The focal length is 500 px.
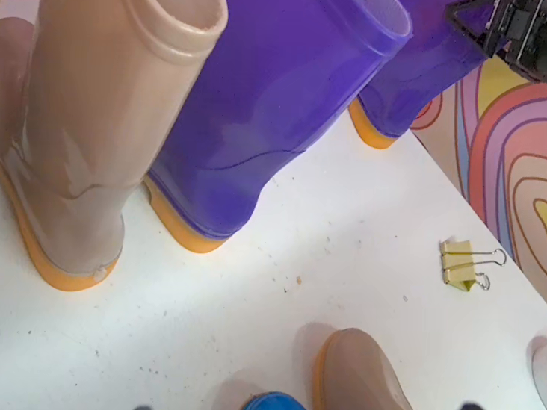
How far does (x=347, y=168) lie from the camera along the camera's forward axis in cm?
60.8

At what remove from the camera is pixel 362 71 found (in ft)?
0.84

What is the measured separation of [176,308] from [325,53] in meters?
0.25

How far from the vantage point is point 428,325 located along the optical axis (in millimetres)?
530

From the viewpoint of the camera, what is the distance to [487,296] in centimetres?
59.6

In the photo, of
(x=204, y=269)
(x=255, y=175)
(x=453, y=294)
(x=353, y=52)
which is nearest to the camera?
(x=353, y=52)

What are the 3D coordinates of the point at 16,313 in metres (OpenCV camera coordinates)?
(-0.177, 0.068, 0.370)

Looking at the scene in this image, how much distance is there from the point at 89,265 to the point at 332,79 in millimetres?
212

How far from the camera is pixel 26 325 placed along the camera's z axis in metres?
0.37

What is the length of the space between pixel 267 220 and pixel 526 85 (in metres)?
0.39

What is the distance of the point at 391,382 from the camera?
418 millimetres

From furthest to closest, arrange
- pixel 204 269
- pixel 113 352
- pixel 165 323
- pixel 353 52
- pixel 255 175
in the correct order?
pixel 204 269 > pixel 165 323 > pixel 113 352 > pixel 255 175 > pixel 353 52

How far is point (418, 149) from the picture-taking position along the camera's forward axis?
0.70 metres

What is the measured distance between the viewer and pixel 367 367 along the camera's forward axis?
415mm

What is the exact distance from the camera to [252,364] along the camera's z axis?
1.397ft

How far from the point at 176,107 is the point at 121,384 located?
224 millimetres

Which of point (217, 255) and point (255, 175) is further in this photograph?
point (217, 255)

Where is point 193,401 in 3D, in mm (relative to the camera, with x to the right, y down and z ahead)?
(-57, 134, 391)

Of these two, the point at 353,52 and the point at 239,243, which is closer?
the point at 353,52

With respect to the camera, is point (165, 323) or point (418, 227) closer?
point (165, 323)

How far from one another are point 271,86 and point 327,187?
291 mm

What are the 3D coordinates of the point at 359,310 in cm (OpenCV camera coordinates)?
(8.6, 9.5, 50.3)

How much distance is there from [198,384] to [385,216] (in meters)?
0.29
